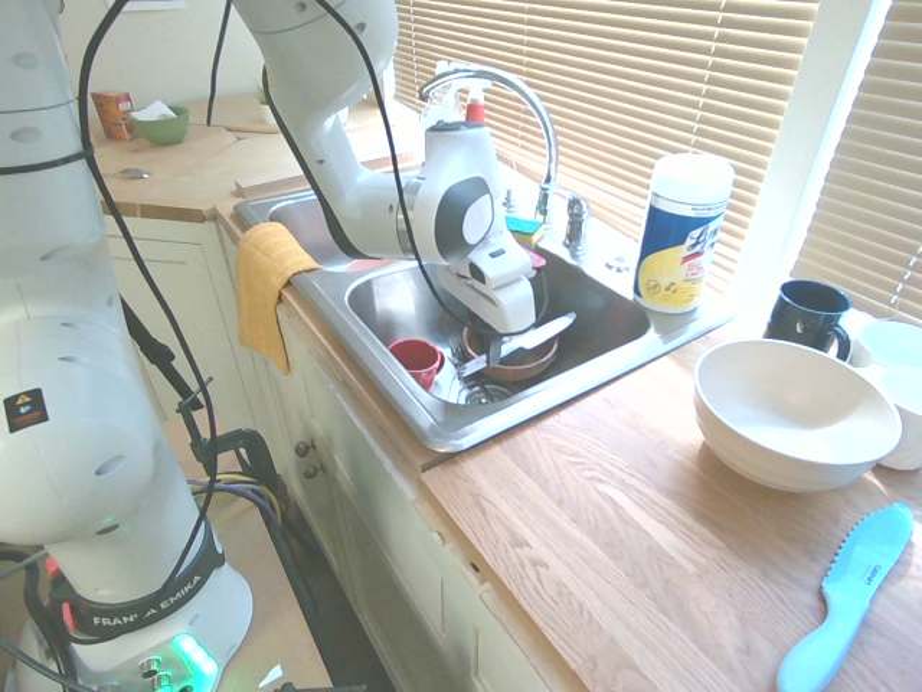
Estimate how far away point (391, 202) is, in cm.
59.4
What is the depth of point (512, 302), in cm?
68.1
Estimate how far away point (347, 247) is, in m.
0.644
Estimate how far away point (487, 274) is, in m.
0.669
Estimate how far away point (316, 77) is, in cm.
42.6
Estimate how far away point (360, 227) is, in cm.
61.5
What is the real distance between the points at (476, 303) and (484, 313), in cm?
2.1
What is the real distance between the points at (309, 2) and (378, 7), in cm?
5.1
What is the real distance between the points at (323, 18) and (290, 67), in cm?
5.1
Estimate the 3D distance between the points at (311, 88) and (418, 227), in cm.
17.6
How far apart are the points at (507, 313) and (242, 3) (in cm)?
40.7
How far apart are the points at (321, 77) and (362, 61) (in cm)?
3.2
